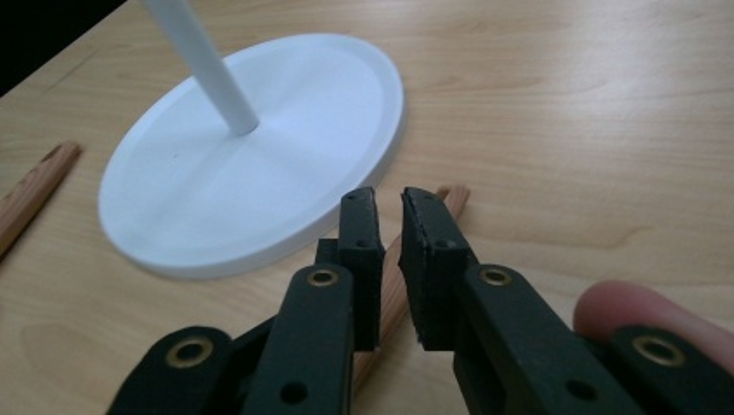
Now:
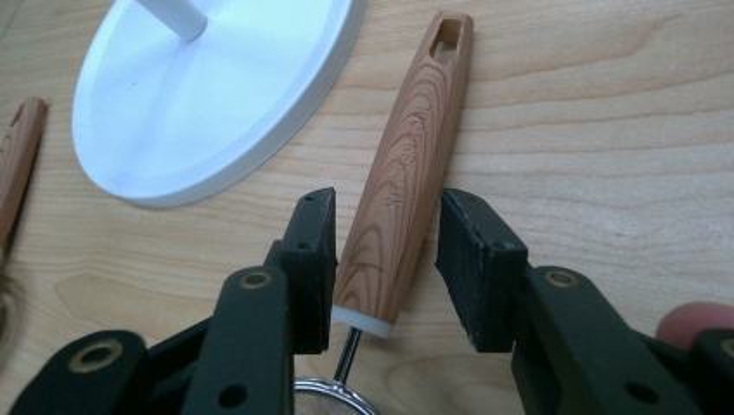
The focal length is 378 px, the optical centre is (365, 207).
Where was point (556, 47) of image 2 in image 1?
[552, 227]
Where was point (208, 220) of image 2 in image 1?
[210, 301]
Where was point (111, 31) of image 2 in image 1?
[168, 107]
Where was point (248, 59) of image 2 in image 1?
[288, 165]
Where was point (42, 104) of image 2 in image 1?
[77, 149]
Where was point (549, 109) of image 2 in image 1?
[542, 278]
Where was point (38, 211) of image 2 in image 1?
[34, 248]
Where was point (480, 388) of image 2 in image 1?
out of view
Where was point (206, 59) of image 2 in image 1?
[249, 155]
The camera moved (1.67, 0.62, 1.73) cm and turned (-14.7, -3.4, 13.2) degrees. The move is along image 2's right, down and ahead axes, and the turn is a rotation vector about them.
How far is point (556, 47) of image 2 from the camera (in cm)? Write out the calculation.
In image 1: (552, 227)
Lens distortion: small
With the camera's turn undone = (552, 227) rotated by (14.7, 3.4, -13.2) degrees = (576, 79)
Parallax in y = 79 - 47 = 32 px
Pixels from centre = 79 - 207 = -128 px
Depth = (focal length * move down - pixels from centre * move ahead) / parallax = (378 * 0.62 - (-128) * 1.73) / 32 = (234.36 - (-221.44)) / 32 = 455.8 / 32 = 14.2 cm
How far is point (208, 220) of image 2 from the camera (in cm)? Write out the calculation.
In image 1: (210, 301)
Lens distortion: small
With the camera's turn undone = (210, 301) rotated by (14.7, 3.4, -13.2) degrees = (254, 230)
Parallax in x = 254 - 208 = 46 px
Pixels from centre = 254 - 365 = -111 px
Depth = (focal length * move right - pixels from centre * move ahead) / parallax = (378 * 1.67 - (-111) * 1.73) / 46 = (631.26 - (-192.03)) / 46 = 823.29 / 46 = 17.9 cm
